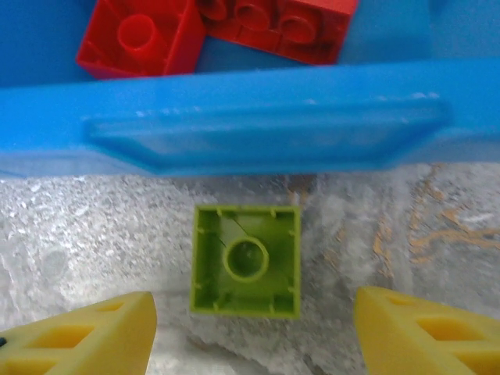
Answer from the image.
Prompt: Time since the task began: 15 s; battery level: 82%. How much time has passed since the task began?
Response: 15 seconds have passed since the task began.

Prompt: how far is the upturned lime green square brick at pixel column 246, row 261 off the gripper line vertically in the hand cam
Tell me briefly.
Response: That's 0.6 centimeters up, gripper frame.

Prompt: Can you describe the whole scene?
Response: A green toy brick lies with its hollow side facing the camera on a worn, greyish surface, between two yellow gripper fingers. Behind it is a blue plastic container with red toy bricks inside.

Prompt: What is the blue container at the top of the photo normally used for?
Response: It is normally used for holding or storing things.

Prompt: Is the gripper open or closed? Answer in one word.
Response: Open

